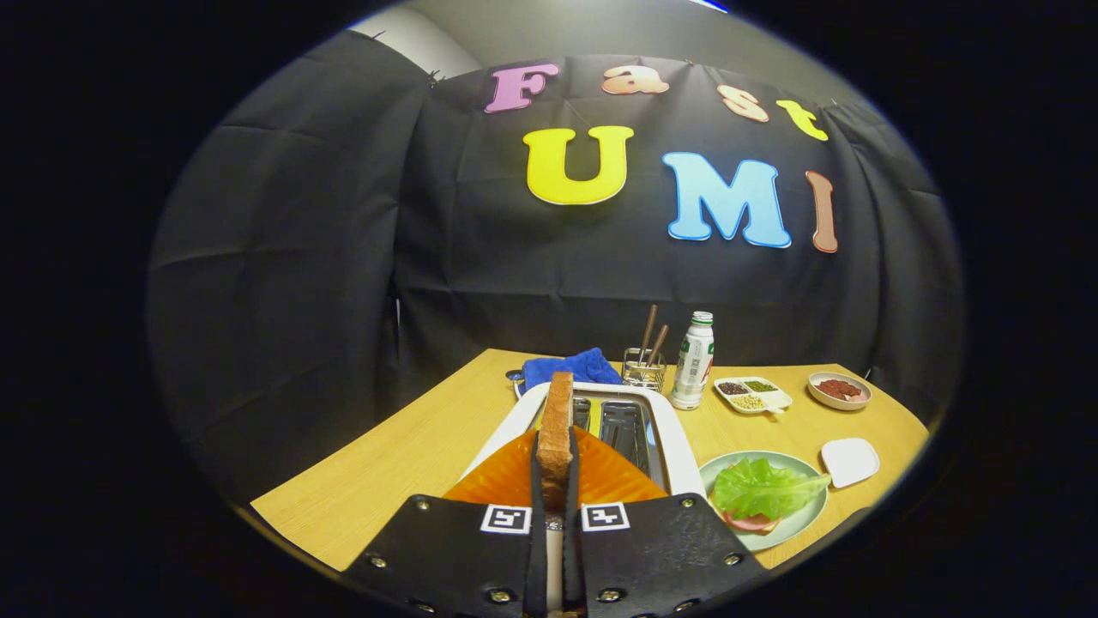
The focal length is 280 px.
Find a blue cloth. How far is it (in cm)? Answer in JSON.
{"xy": [588, 366], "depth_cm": 50.8}
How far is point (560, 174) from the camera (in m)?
0.65
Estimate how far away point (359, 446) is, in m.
0.30
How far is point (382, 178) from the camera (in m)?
0.65
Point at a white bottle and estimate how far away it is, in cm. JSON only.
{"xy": [696, 350], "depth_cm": 44.0}
